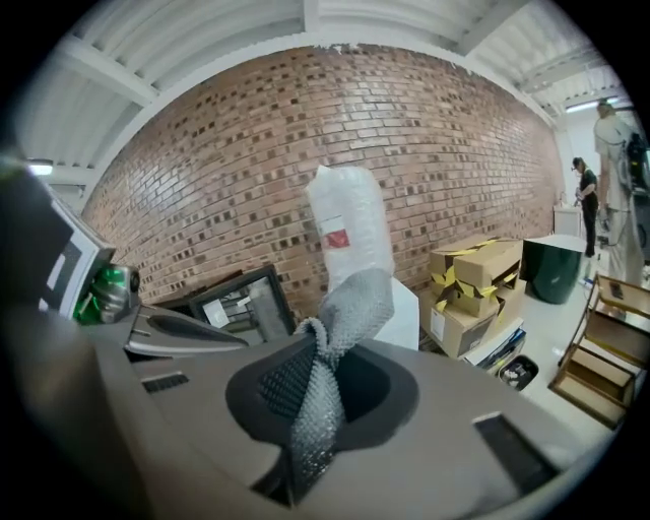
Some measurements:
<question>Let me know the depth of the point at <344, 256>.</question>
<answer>Somewhere near 45.8 cm.</answer>
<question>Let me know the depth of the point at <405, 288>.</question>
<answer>Somewhere near 50.1 cm.</answer>
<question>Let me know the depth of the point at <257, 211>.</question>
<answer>Somewhere near 68.4 cm.</answer>
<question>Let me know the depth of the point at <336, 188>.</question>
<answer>Somewhere near 40.8 cm.</answer>
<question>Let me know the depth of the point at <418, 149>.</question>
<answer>Somewhere near 65.4 cm.</answer>
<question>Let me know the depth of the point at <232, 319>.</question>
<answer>Somewhere near 48.3 cm.</answer>
